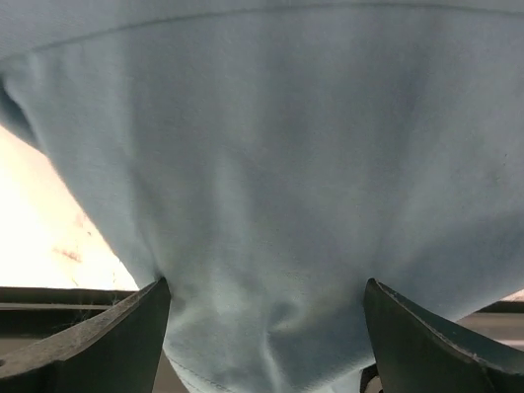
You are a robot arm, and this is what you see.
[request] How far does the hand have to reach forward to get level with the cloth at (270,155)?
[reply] ~2.1 cm
